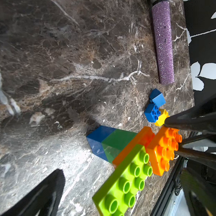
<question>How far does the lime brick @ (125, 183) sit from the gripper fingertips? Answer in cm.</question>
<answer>I'd put it at 1.2 centimeters.</answer>
